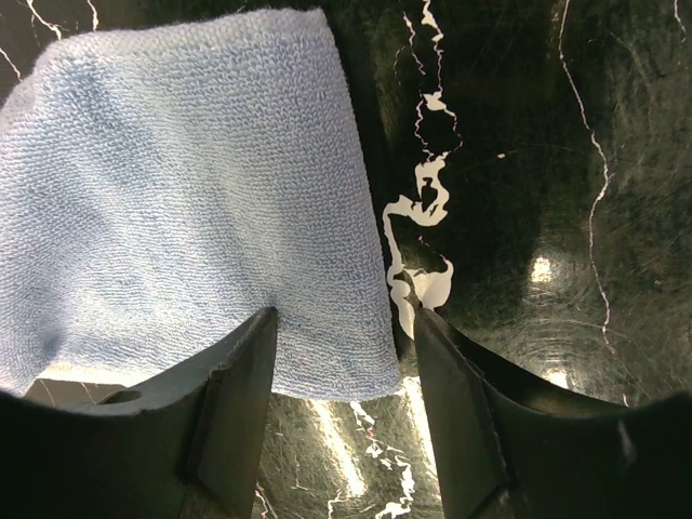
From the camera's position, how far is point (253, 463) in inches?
4.41

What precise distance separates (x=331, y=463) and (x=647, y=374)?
14.0cm

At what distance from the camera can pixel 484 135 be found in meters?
0.118

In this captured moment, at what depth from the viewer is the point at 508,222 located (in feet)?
0.417

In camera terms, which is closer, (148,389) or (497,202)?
(148,389)

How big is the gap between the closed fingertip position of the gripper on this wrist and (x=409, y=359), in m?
0.032

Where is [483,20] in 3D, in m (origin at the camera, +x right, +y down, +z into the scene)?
(0.034, -0.061, 0.105)

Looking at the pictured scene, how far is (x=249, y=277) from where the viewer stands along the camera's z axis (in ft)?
0.476

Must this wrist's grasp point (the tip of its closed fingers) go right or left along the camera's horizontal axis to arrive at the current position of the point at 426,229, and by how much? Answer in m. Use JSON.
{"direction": "right", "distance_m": 0.026}

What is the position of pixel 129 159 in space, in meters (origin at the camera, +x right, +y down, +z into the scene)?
(-0.069, -0.032, 0.130)

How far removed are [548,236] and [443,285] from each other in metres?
0.036

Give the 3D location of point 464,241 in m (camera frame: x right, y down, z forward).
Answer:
(0.036, -0.007, 0.134)

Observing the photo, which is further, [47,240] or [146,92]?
[47,240]

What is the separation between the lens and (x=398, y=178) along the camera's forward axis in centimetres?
13.0

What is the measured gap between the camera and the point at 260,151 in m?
0.120

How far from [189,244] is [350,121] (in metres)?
0.069

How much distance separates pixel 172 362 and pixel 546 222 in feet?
0.493

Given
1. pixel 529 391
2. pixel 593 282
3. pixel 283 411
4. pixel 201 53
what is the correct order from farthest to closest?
pixel 283 411
pixel 593 282
pixel 201 53
pixel 529 391

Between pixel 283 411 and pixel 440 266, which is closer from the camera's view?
pixel 440 266

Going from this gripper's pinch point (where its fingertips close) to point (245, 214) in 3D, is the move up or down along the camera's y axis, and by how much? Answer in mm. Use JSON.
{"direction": "up", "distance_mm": 35}

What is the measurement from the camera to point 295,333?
5.95 inches

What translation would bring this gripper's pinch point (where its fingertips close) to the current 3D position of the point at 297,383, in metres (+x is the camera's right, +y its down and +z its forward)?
(-0.018, 0.026, 0.011)

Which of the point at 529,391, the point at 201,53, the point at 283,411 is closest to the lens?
the point at 529,391

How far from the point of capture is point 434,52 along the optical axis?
4.40 inches

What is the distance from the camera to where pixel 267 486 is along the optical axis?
0.230 m

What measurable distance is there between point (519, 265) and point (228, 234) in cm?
9.4

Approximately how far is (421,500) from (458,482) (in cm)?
12.4
